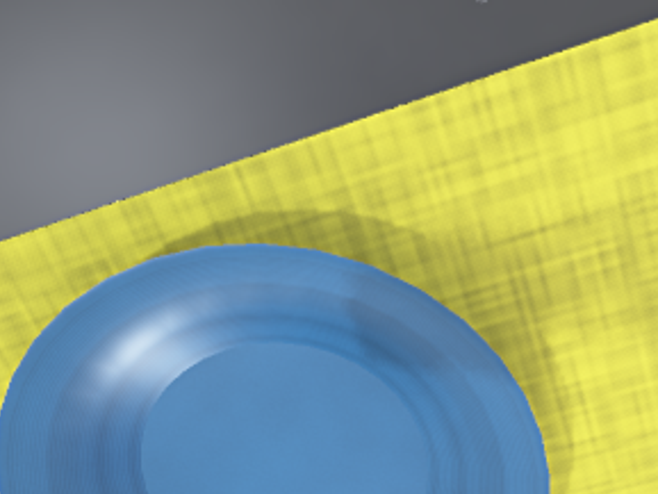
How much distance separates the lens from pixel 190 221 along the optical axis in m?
0.20

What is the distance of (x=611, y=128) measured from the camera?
0.18 metres

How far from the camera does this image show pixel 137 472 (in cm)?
22.1

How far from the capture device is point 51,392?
0.20 metres

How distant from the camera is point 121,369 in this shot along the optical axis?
205 millimetres

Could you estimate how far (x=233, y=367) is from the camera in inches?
8.19

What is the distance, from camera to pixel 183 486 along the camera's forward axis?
0.22m

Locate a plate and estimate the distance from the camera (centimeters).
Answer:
(278, 470), 21.6 centimeters
